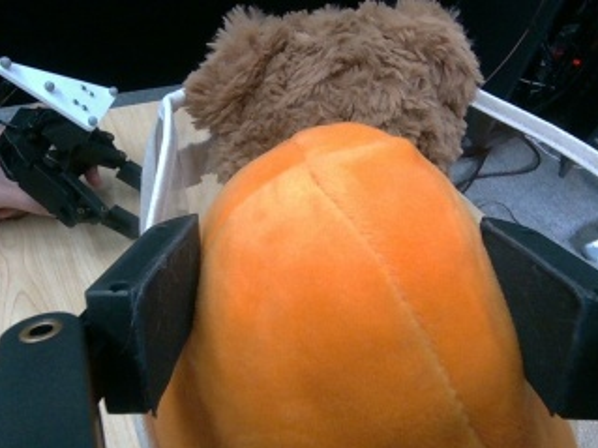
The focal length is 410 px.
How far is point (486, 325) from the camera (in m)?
0.077
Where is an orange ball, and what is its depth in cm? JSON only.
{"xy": [349, 300], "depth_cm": 7.4}
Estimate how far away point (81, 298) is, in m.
0.341
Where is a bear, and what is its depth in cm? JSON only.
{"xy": [330, 64], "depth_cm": 17.6}
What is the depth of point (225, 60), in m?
0.185
